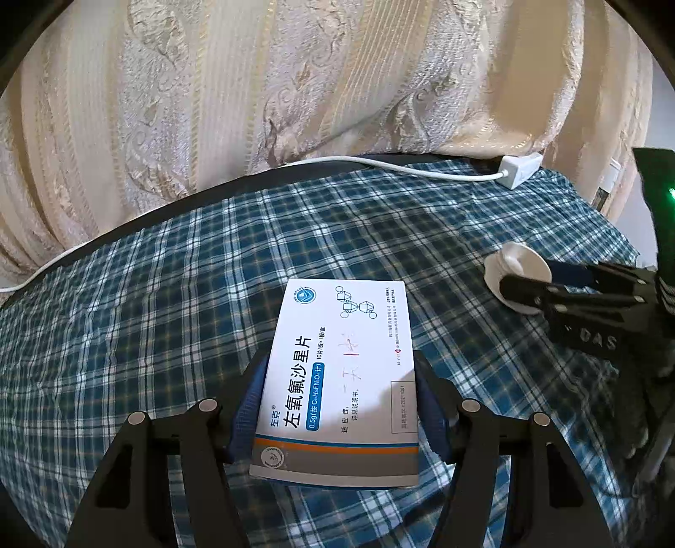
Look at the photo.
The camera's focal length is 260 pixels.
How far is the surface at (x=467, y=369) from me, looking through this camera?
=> About 136 mm.
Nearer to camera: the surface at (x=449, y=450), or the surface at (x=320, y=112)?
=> The surface at (x=449, y=450).
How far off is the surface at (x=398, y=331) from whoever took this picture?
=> About 115 mm.
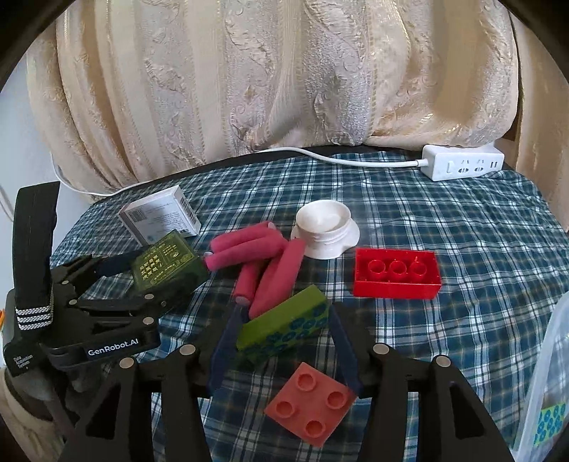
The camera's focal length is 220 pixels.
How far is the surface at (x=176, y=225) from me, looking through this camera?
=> About 230 mm.
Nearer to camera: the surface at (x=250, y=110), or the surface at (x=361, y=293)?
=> The surface at (x=361, y=293).
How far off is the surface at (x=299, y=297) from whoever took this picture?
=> About 127 mm.
